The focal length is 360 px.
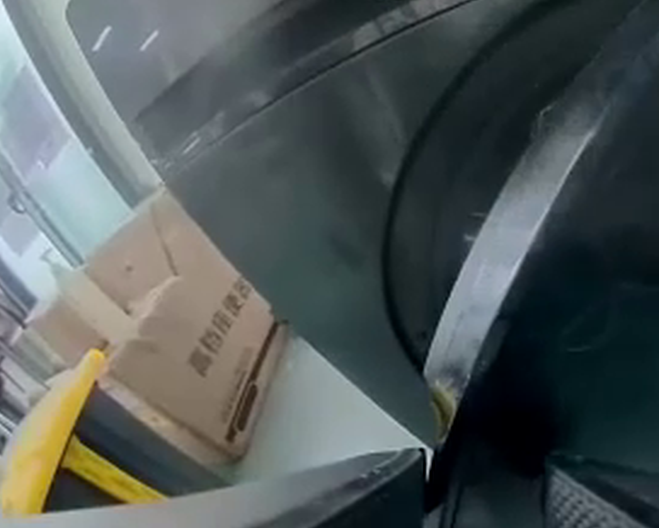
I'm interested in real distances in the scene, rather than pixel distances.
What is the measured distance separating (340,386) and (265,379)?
33.0 centimetres

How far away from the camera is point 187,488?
91.0 centimetres

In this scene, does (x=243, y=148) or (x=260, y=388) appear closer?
(x=243, y=148)

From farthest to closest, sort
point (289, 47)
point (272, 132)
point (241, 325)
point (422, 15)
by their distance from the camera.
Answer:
point (241, 325)
point (272, 132)
point (289, 47)
point (422, 15)

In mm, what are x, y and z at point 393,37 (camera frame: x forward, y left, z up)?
(170, -25, 115)

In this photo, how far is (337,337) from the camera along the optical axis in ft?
1.00

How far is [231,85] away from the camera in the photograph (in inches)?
8.10

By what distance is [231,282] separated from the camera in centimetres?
139.7

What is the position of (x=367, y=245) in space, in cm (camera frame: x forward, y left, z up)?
(24.6, -2.4, 1.2)

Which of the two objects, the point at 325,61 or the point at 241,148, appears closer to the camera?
the point at 325,61

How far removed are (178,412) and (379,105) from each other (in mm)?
1089

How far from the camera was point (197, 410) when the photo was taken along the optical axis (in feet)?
3.59

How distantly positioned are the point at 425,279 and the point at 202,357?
1068 mm

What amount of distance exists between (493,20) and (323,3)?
86mm

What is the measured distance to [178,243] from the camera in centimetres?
125.3

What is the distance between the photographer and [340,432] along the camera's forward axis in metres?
0.99

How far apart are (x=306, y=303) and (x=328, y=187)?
0.10 metres

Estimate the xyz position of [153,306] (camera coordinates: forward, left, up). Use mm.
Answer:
(1112, 512, -117)

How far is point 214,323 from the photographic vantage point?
1.26 metres

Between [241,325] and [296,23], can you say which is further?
[241,325]

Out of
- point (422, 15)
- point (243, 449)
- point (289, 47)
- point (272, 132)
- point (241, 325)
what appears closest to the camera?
point (422, 15)

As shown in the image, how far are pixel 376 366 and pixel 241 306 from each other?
112.9 cm

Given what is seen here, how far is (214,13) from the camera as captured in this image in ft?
0.60
